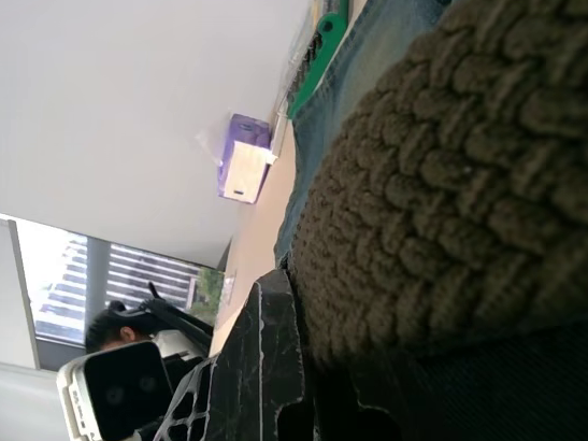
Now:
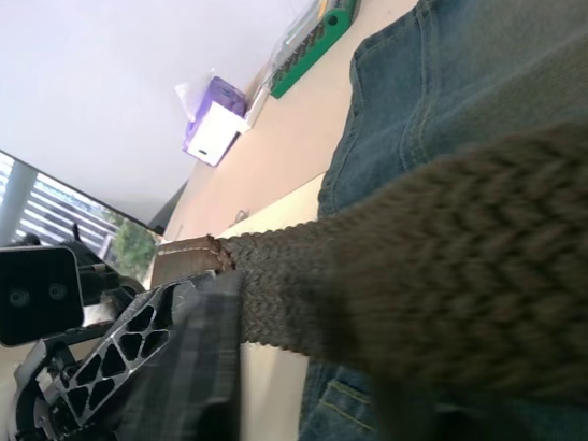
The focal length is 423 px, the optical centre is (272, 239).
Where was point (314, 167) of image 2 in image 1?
hidden
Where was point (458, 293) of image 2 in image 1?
on the gripper
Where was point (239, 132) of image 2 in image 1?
[268, 164]
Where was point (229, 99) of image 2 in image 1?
[251, 133]
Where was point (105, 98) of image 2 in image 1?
[148, 161]
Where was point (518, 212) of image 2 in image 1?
on the gripper
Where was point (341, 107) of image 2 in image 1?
hidden
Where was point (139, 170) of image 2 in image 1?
[195, 219]
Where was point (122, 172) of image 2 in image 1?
[180, 225]
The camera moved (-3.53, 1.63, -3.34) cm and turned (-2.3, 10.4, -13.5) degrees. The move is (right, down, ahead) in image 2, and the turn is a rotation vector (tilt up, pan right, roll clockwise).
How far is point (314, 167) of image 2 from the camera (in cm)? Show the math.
Match in image 1: hidden, so can't triangulate
Depth by eye ≈ 34.4 cm
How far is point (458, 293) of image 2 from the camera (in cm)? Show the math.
Match in image 1: it moves with the camera, so can't triangulate
Depth by eye ≈ 5.6 cm
